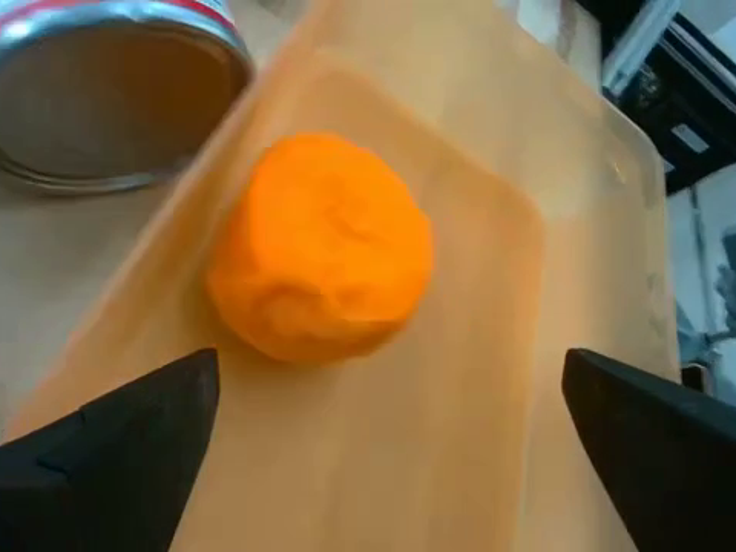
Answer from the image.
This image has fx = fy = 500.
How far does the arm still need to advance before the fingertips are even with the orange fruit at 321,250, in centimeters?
4.1 centimeters ahead.
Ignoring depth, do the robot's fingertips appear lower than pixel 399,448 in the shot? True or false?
False.
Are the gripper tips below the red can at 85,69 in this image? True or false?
True.
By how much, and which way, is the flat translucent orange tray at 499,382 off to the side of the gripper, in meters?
0.059 meters to the right.
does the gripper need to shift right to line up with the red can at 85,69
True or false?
false
